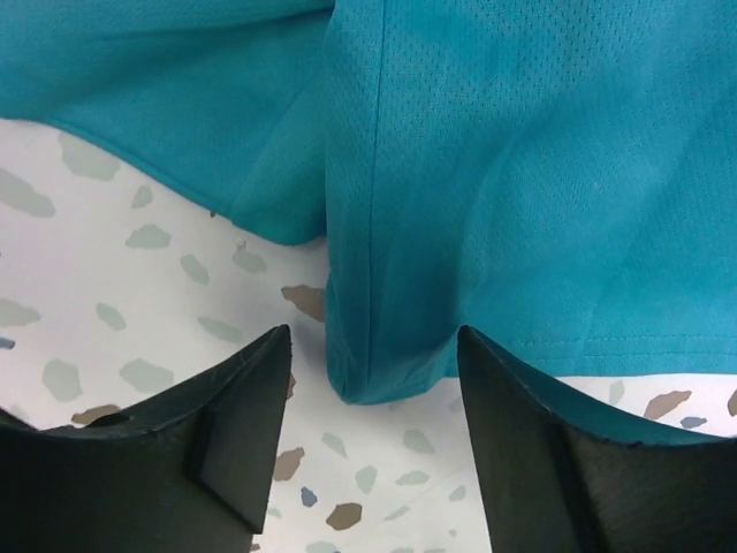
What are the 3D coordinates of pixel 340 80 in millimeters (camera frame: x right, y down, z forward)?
(-8, -45, 99)

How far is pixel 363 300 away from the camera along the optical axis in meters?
0.129

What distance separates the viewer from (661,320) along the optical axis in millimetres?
168

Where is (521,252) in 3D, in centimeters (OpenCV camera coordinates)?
(4.3, -0.9, 13.6)

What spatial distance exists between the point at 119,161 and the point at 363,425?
12.8 cm

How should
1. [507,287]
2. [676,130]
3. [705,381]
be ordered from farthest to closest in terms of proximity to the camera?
[705,381]
[507,287]
[676,130]

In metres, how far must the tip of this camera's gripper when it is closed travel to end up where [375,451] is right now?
0.065

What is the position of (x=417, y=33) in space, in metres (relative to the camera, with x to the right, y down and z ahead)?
(0.008, -0.053, 0.095)

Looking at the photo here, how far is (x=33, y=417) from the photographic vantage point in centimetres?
17.1

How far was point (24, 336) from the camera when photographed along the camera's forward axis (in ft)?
0.515

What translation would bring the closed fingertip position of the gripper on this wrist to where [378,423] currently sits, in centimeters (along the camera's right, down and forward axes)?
(0.2, 3.9, 3.4)

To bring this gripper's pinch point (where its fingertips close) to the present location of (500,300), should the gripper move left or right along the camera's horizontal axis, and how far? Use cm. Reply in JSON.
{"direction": "right", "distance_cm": 4.4}

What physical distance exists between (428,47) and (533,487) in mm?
90

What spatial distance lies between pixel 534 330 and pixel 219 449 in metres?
0.122

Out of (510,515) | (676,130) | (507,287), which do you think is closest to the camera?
(510,515)

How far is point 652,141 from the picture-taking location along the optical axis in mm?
125

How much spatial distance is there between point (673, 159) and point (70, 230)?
0.186m

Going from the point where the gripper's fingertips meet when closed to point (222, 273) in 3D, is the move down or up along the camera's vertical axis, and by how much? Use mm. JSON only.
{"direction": "up", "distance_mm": 21}

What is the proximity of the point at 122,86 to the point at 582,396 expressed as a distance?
0.458ft

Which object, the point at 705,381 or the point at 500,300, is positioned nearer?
the point at 500,300

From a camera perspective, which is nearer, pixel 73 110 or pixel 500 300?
pixel 73 110

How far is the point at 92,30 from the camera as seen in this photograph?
0.113 m

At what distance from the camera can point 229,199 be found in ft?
0.457

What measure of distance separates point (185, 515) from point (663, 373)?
0.182 meters

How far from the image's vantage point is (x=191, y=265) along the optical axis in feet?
0.493

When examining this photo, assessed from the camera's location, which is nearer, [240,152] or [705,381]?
[240,152]

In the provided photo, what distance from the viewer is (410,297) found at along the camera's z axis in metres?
0.133
